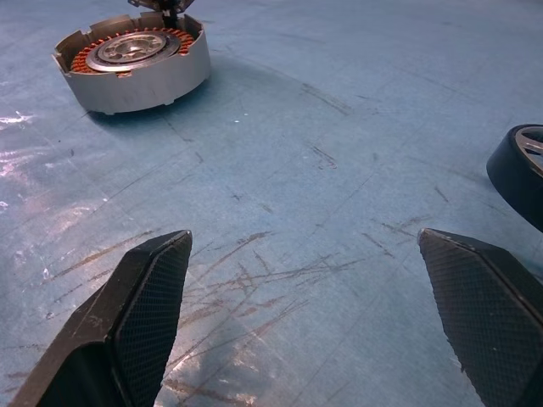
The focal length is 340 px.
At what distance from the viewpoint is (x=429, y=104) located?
0.667 ft

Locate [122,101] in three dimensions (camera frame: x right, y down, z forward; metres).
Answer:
(-0.085, -0.060, 0.193)

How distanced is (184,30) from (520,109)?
217 millimetres

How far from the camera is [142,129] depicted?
0.201m

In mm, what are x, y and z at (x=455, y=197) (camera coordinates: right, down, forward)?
(85, -3, 153)

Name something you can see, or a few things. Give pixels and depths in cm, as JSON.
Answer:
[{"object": "rotor", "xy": [519, 175], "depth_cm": 11.9}]

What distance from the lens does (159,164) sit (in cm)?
17.7

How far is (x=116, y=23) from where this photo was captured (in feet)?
0.753

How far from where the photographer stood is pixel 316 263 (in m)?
0.132

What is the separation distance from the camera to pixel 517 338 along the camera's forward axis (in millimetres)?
62

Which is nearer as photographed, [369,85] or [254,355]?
[254,355]

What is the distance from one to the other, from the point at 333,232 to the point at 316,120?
82mm

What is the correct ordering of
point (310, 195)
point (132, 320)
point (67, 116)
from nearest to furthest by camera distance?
point (132, 320), point (310, 195), point (67, 116)

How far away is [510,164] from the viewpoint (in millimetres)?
124

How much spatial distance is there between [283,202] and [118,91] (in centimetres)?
11.7

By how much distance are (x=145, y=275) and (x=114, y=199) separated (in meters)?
0.103

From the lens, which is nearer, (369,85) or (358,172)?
(358,172)

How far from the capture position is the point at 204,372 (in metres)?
0.107
